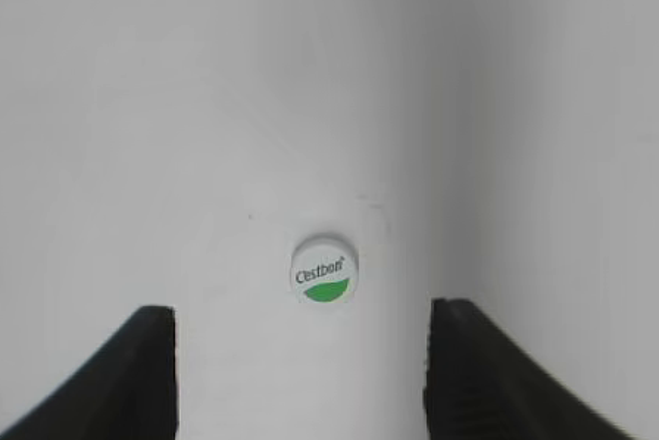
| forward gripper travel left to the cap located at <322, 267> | 18.4 cm |
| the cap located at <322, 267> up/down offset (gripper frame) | down 8.6 cm |
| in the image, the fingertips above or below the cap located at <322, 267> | below |
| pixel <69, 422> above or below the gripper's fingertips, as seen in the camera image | below |
